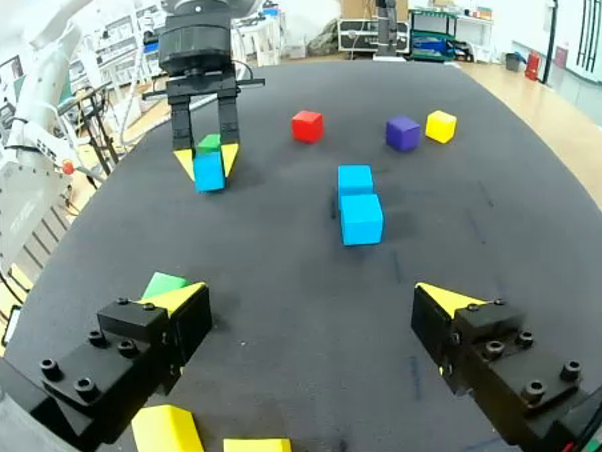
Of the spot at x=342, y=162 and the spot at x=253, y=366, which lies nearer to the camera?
spot at x=253, y=366
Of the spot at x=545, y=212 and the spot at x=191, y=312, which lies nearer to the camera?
spot at x=191, y=312
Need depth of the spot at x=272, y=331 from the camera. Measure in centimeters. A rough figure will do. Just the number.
18
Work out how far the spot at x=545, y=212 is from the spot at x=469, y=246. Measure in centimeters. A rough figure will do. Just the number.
12
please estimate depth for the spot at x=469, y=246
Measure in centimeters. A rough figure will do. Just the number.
21
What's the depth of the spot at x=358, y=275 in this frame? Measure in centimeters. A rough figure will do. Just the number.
21
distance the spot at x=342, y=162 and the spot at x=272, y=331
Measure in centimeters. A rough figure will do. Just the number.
21
